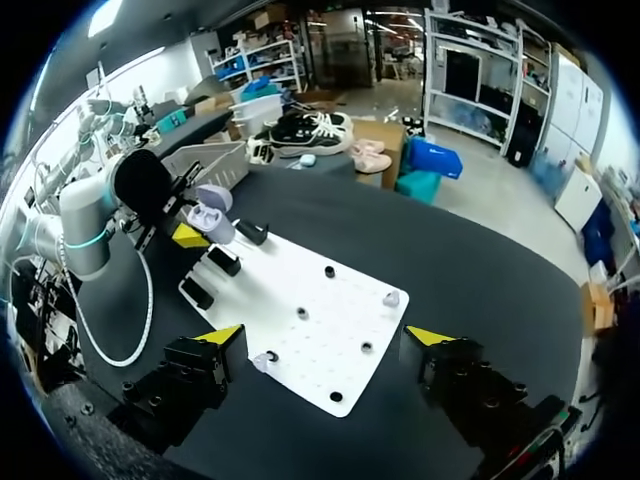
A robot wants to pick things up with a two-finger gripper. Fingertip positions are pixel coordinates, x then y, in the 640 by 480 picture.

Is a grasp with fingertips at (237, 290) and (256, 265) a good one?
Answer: No

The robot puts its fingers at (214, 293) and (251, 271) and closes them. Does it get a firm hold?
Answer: No

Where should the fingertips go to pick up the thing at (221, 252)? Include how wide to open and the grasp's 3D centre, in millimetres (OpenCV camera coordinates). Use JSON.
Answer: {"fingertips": [[218, 277], [236, 254]], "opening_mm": 43, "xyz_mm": [-138, 21, 278]}

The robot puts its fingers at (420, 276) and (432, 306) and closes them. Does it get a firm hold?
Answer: No

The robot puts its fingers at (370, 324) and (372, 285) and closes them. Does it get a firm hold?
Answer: No

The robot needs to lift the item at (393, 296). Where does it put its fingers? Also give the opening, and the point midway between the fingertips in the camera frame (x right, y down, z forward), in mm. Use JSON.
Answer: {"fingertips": [[373, 300], [404, 312]], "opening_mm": 38, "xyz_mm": [70, 61, 217]}

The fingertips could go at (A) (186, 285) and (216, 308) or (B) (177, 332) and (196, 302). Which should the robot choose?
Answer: A

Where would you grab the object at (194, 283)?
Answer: [[191, 307], [209, 283]]

